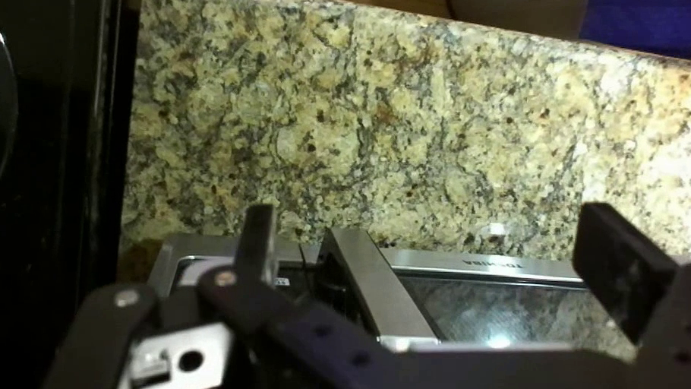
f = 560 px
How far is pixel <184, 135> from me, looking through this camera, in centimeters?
Approximately 42.3 cm.

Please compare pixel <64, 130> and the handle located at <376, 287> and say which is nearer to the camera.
The handle located at <376, 287>.

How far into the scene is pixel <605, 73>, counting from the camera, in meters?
Approximately 0.478 m.

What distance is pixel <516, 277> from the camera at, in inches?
Approximately 16.8 in.

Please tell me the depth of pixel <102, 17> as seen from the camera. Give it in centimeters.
Approximately 34.0 cm.

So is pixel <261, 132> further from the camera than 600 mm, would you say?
No.

